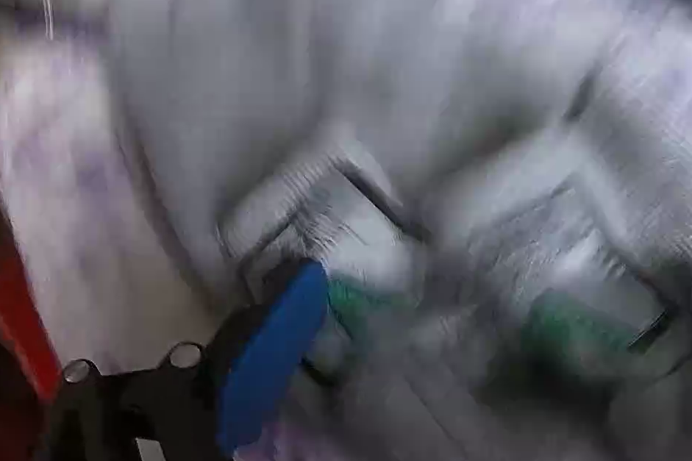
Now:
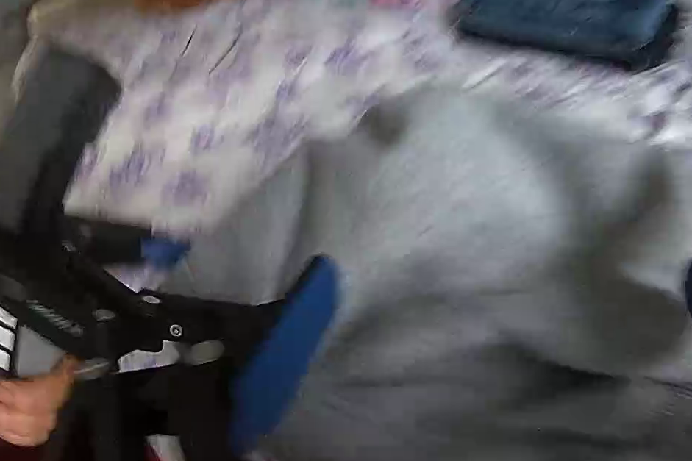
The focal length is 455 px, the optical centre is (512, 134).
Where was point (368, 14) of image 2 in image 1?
out of view
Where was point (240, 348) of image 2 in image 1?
on the gripper
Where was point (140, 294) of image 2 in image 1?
moved
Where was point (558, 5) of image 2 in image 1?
out of view
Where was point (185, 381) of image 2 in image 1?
on the gripper
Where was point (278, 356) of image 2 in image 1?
on the gripper
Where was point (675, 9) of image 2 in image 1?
out of view
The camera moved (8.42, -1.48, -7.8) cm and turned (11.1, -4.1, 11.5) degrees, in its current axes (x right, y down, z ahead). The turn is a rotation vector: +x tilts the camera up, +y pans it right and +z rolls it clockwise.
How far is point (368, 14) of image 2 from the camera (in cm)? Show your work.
Match in image 1: out of view, so can't triangulate
Depth by eye ≈ 64.3 cm
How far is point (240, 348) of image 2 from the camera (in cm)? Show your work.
Match in image 1: it moves with the camera, so can't triangulate
Depth by eye ≈ 6.5 cm
